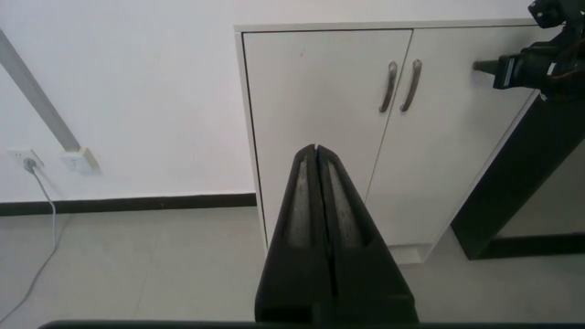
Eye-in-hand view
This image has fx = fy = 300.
The point at [567, 37] is it farther from camera than the point at [442, 182]? Return a boolean.
=> false
Need depth of the point at [123, 297] from the camera. Answer in cm.
=> 102.5 cm
Say which is more distant from the camera: the point at [460, 221] or the point at [428, 152].
=> the point at [460, 221]
Which object has the greater depth, the point at [90, 20] or the point at [131, 194]?
=> the point at [131, 194]
